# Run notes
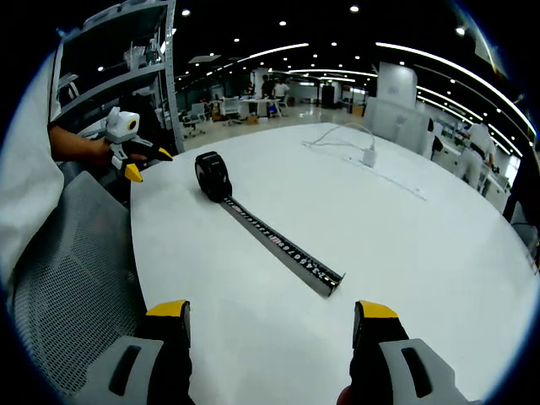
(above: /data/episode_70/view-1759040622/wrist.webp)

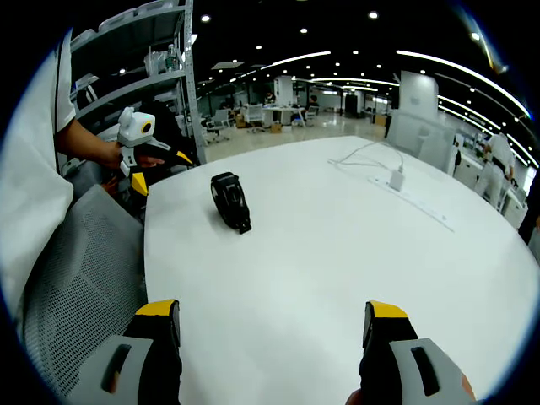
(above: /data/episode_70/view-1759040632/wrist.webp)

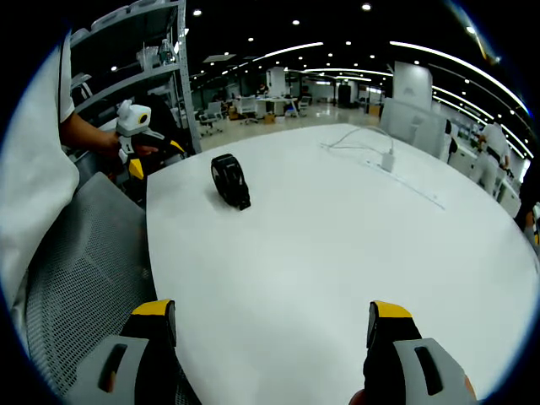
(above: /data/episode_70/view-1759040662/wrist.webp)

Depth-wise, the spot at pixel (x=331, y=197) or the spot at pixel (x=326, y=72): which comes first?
Between the spot at pixel (x=331, y=197) and the spot at pixel (x=326, y=72), the one that comes first in depth is the spot at pixel (x=331, y=197).

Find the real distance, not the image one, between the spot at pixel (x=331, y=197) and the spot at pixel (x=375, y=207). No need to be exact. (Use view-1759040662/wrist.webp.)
A string stretched from the spot at pixel (x=331, y=197) to the spot at pixel (x=375, y=207) would measure 9 cm.

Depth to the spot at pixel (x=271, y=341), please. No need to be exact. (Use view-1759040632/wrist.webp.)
The z-distance from the camera to the spot at pixel (x=271, y=341) is 16 cm.

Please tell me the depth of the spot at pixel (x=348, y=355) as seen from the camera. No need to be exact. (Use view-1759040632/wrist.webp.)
The depth of the spot at pixel (x=348, y=355) is 13 cm.

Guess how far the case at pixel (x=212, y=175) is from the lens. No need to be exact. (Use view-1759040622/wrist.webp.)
Looking through the camera, the case at pixel (x=212, y=175) is about 30 cm away.

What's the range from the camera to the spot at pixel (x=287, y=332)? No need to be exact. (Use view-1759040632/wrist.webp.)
The photo places the spot at pixel (x=287, y=332) at a depth of 16 cm.

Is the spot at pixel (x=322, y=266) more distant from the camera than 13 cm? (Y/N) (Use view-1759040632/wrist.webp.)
Y.

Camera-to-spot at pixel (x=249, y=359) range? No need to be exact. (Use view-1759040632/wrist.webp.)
The camera sees the spot at pixel (x=249, y=359) at a depth of 14 cm.

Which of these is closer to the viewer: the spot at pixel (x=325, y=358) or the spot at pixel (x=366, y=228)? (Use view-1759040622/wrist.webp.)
Weighing the spot at pixel (x=325, y=358) against the spot at pixel (x=366, y=228) for camera distance, the nearer is the spot at pixel (x=325, y=358).

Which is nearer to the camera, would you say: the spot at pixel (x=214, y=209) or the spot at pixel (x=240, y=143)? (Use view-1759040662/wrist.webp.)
Measured from the camera, the closer of the spot at pixel (x=214, y=209) and the spot at pixel (x=240, y=143) is the spot at pixel (x=214, y=209).

